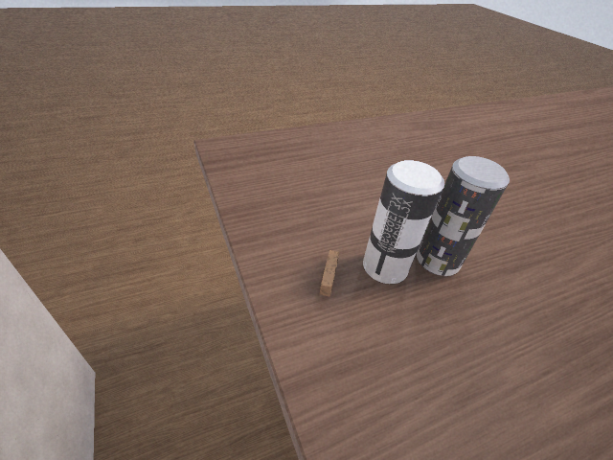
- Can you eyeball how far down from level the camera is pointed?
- Around 43 degrees
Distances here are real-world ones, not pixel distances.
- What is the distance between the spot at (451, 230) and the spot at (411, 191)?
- Around 3.5 inches
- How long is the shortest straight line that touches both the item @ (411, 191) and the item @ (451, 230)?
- Around 0.6 inches
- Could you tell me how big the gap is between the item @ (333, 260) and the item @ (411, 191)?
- Around 1.2 inches
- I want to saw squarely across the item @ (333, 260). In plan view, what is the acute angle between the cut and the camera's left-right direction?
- Around 9 degrees
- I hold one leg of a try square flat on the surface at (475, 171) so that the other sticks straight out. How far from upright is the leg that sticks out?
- Around 0 degrees
